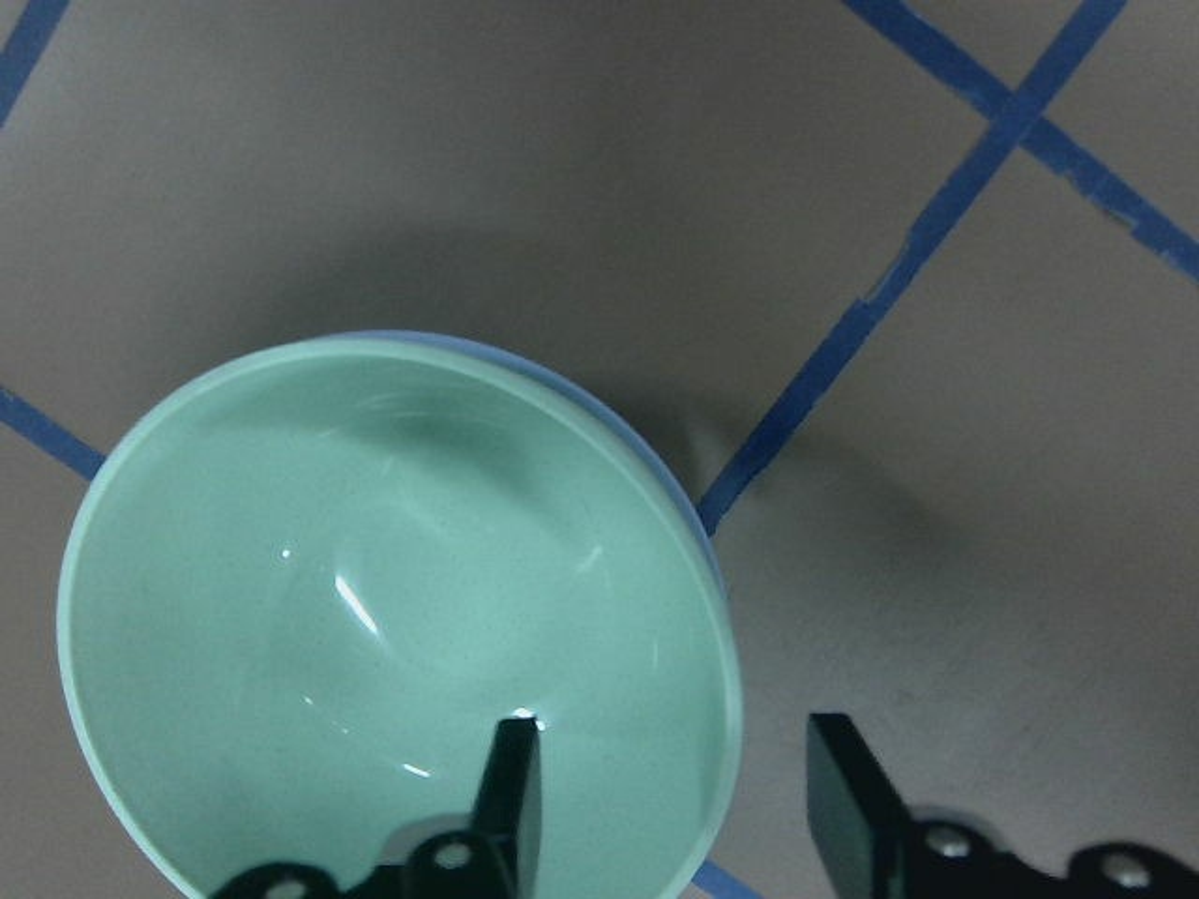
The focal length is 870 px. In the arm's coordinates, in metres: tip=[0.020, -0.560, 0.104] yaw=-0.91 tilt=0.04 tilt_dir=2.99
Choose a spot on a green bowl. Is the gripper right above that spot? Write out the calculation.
Green bowl: at (364, 547)
Where the gripper would land: (663, 652)
Offset right in the image ~ -0.086 m
Offset up in the image ~ 0.018 m
Image right, in the arm's axes = (cos(yaw), sin(yaw)) = (cos(-0.91), sin(-0.91)) = (0.614, -0.790)
Image up, in the arm's axes = (-sin(yaw), cos(yaw)) = (0.790, 0.614)
Move = offset right * image right + offset up * image up = -0.086 * (0.614, -0.790) + 0.018 * (0.790, 0.614) = (-0.039, 0.079) m
New position = tip + move = (0.020, -0.560) + (-0.039, 0.079) = (-0.019, -0.481) m
Distance to move = sqrt((-0.039)**2 + 0.079**2) = 0.088 m
Lined up (within 0.02 m)? 0.088 >= 0.02, so no
